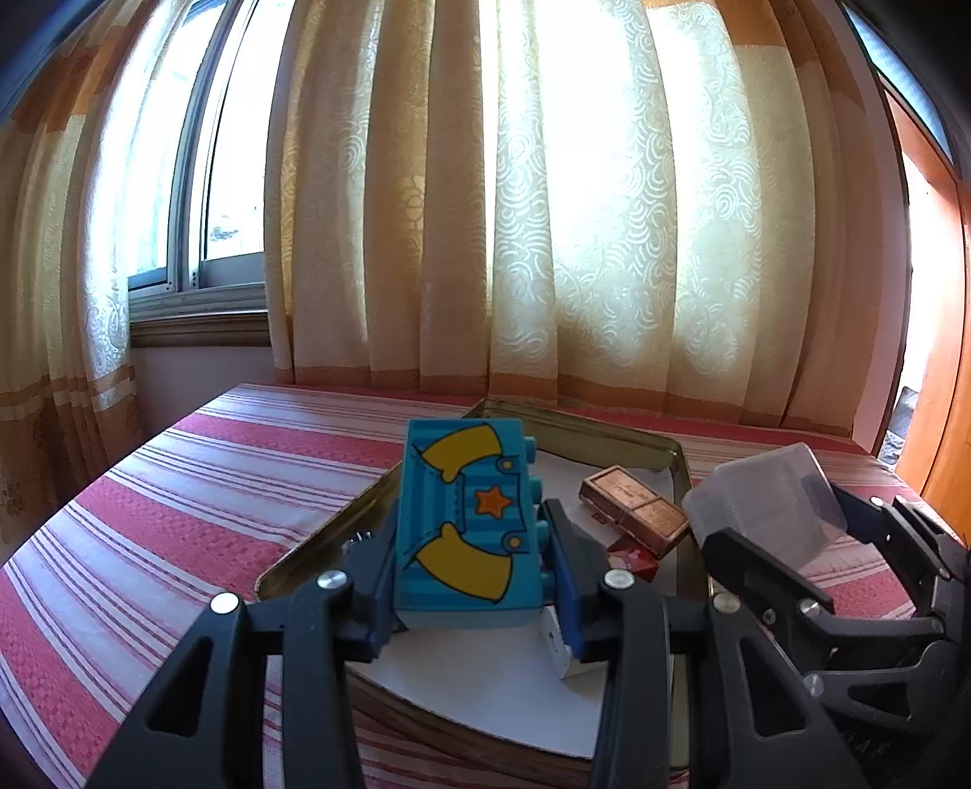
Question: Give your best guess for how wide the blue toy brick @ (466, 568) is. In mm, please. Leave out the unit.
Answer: 37

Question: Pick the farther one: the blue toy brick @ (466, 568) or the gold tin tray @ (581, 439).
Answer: gold tin tray

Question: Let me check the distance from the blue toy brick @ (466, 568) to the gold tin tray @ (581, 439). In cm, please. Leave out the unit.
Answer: 27.3

